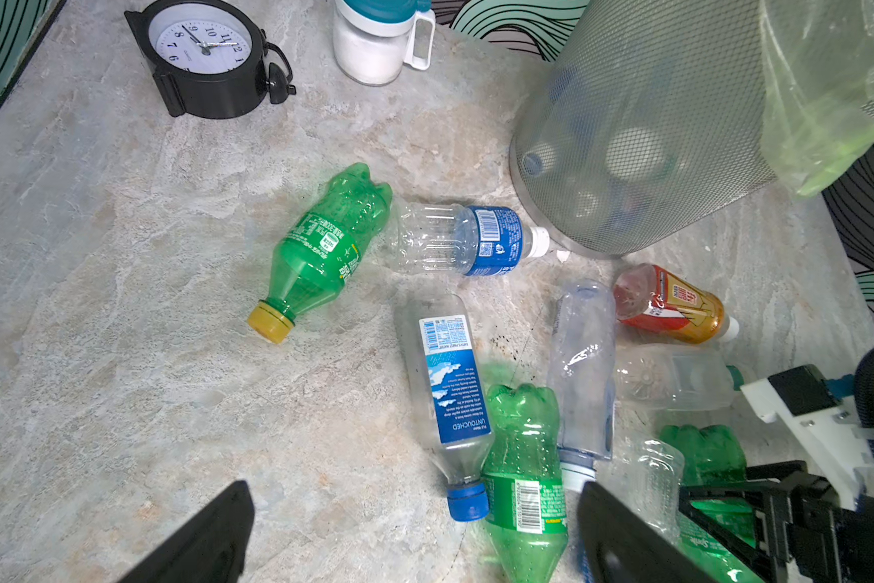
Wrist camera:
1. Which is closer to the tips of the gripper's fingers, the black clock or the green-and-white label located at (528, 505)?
the green-and-white label
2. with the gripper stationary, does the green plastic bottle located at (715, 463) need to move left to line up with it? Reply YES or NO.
YES
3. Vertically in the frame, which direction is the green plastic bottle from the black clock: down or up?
down
